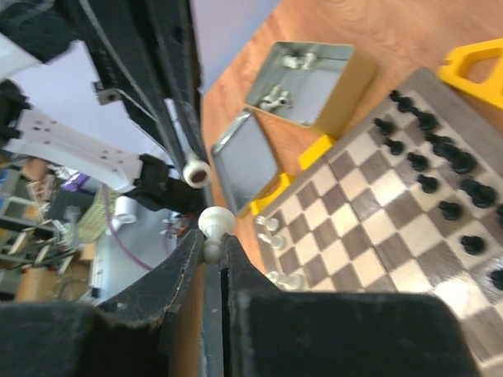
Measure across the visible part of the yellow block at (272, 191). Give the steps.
True size: about 7.9 cm
Opposite edges: (251, 212), (289, 175)
Size in pixels = sqrt((289 - 251)^2 + (212 - 175)^2) = 53 px
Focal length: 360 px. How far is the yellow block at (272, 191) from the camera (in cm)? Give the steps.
Distance from the camera = focal length * true size / size in pixels = 360 * 7.9 / 53 = 53.7 cm
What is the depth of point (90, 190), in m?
1.10
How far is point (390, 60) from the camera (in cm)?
44.1
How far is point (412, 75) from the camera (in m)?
0.38
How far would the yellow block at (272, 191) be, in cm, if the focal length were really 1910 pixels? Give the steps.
Distance from the camera = focal length * true size / size in pixels = 1910 * 7.9 / 53 = 284.7 cm
